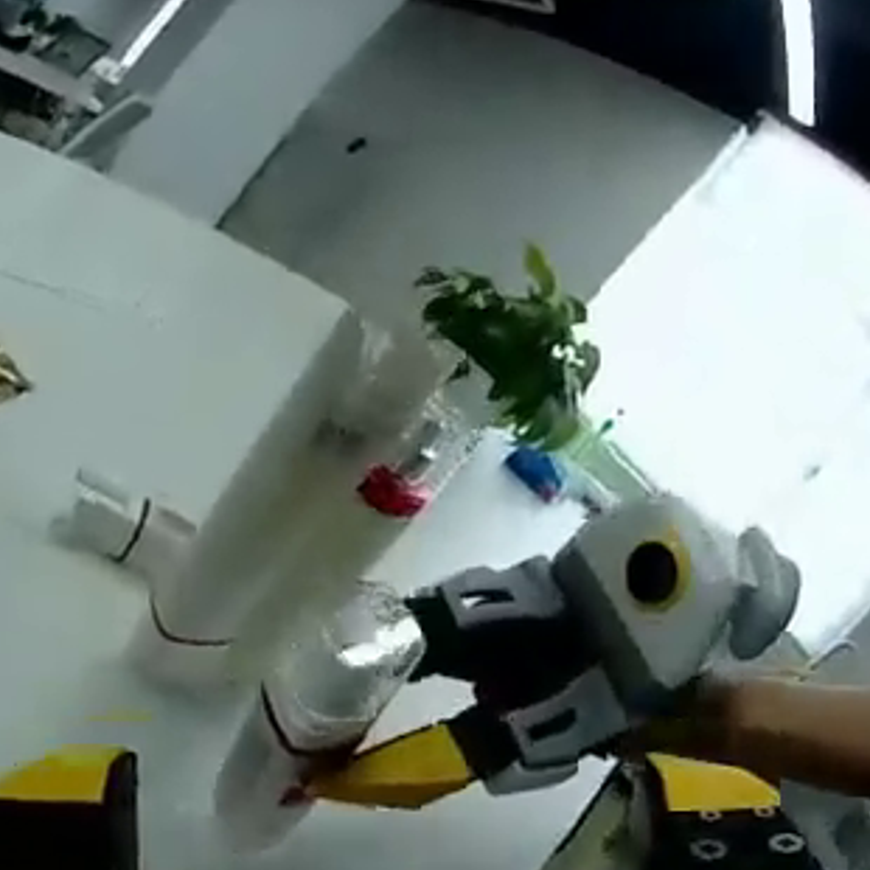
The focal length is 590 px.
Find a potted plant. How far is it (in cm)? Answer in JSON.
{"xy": [523, 340], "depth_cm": 97.2}
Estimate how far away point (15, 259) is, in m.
0.440
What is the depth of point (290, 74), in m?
2.416
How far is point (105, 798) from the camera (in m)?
0.085
